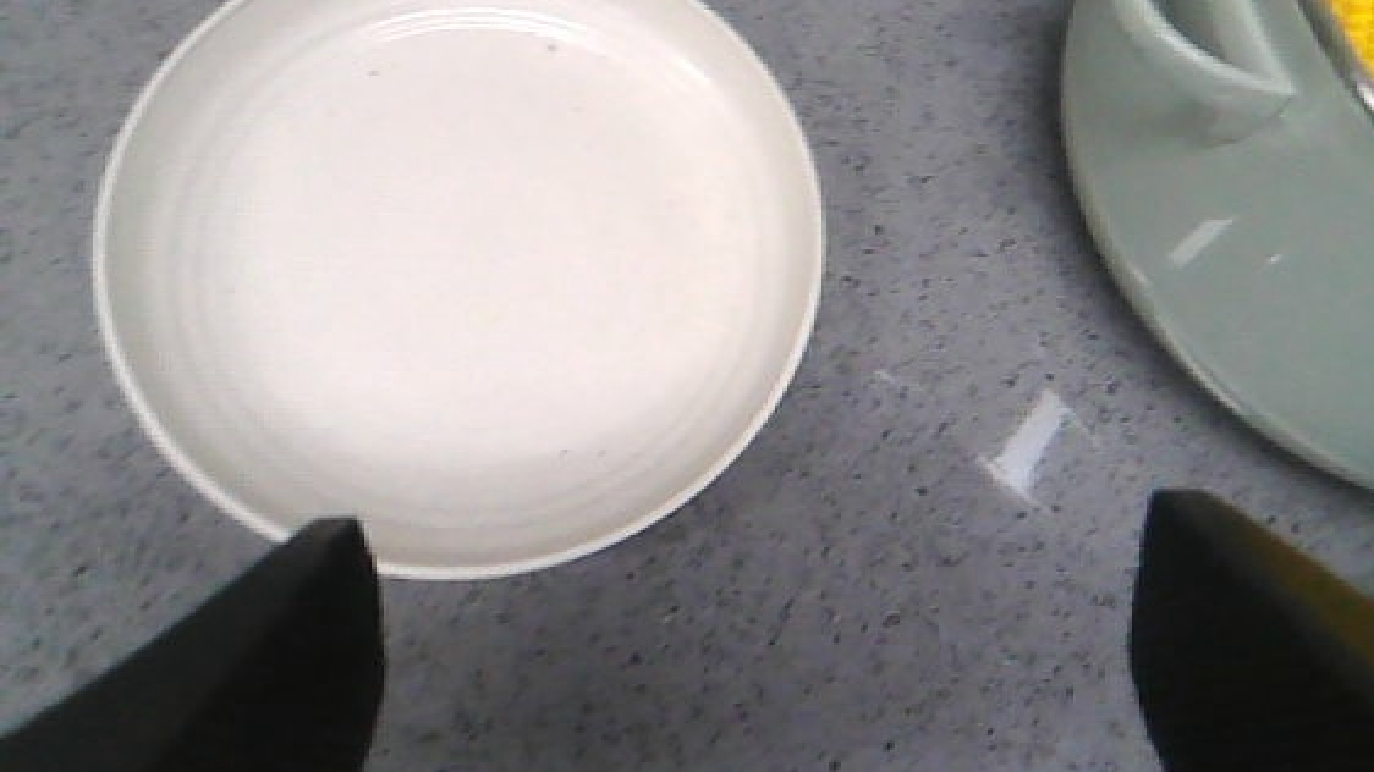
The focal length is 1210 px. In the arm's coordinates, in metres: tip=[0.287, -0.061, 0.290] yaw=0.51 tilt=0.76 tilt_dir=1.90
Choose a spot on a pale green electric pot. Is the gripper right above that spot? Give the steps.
Pale green electric pot: at (1365, 296)
Spot straight below the gripper: (599, 687)
Error right in the image ≈ 0.173 m
Error up in the image ≈ 0.086 m
Image right, in the arm's axes = (cos(yaw), sin(yaw)) = (cos(0.51), sin(0.51)) = (0.873, 0.488)
Image up, in the arm's axes = (-sin(yaw), cos(yaw)) = (-0.488, 0.873)
Move = error right × image right + error up × image up = 0.173 × (0.873, 0.488) + 0.086 × (-0.488, 0.873) = (0.109, 0.160) m
New position = tip + move = (0.287, -0.061) + (0.109, 0.160) = (0.396, 0.099) m
Length of the move = √(0.109² + 0.160²) = 0.194 m
Lined up (within 0.02 m)? 0.194 ≥ 0.02, so no
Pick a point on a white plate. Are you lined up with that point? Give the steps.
White plate: at (458, 233)
Spot straight below the gripper: (599, 687)
Error right in the image ≈ -0.047 m
Error up in the image ≈ 0.123 m
Image right, in the arm's axes = (cos(yaw), sin(yaw)) = (cos(0.51), sin(0.51)) = (0.873, 0.488)
Image up, in the arm's axes = (-sin(yaw), cos(yaw)) = (-0.488, 0.873)
Move = error right × image right + error up × image up = -0.047 × (0.873, 0.488) + 0.123 × (-0.488, 0.873) = (-0.101, 0.084) m
New position = tip + move = (0.287, -0.061) + (-0.101, 0.084) = (0.186, 0.023) m
Length of the move = √((-0.101)² + 0.084²) = 0.131 m
Lined up (within 0.02 m)? 0.131 ≥ 0.02, so no
